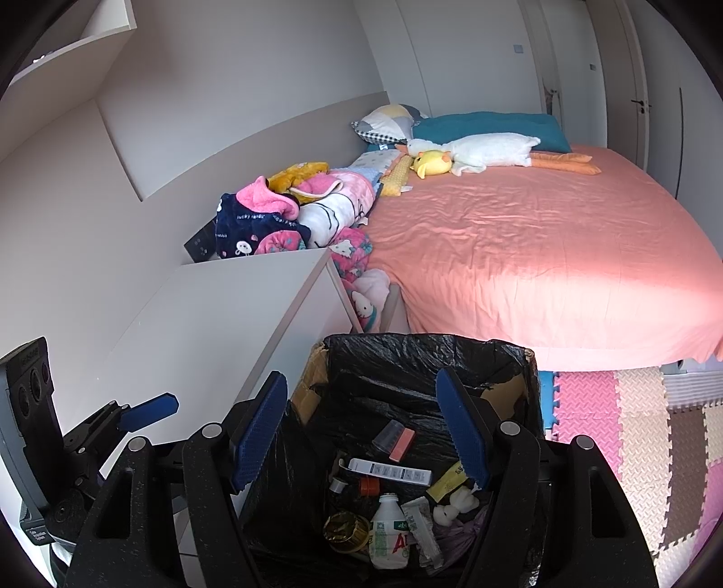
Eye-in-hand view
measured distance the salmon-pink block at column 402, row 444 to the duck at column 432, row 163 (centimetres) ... 127.7
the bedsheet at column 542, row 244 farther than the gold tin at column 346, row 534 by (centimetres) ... 39.4
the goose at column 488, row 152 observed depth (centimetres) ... 116.9
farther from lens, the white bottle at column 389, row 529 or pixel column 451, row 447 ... pixel column 451, row 447
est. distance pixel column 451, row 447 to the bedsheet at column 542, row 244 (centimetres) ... 66.1
